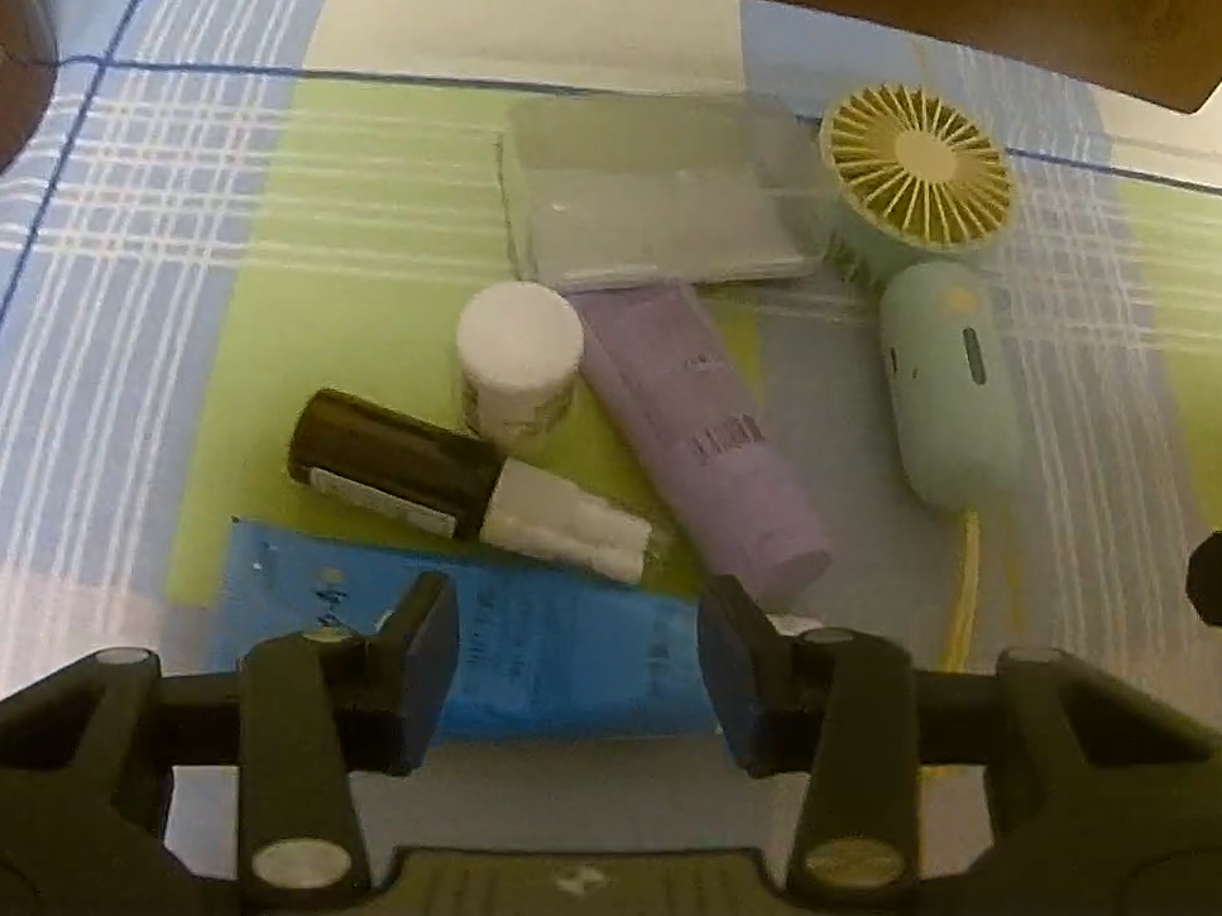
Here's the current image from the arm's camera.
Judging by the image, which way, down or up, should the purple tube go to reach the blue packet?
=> down
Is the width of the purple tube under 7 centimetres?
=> yes
